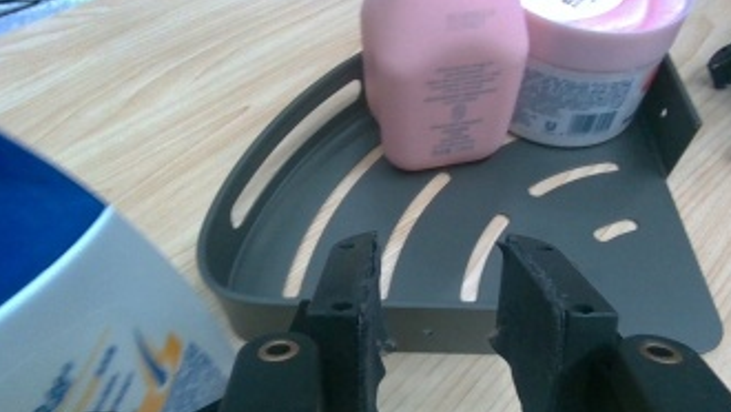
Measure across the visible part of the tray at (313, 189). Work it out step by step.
Physical size ≈ 22.5 cm
Opposite edges: (216, 201), (675, 207)
Size in the image = √((675 - 216)² + (207 - 201)²) = 459 px
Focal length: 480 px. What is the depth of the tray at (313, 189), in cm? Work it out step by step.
Depth = focal length × physical size / size in the image = 480 × 22.5 / 459 = 23.5 cm
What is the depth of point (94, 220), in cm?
7.8
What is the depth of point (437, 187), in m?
0.257
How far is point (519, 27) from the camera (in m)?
0.207
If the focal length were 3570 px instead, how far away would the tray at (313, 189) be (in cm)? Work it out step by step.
Depth = focal length × physical size / size in the image = 3570 × 22.5 / 459 = 175.0 cm
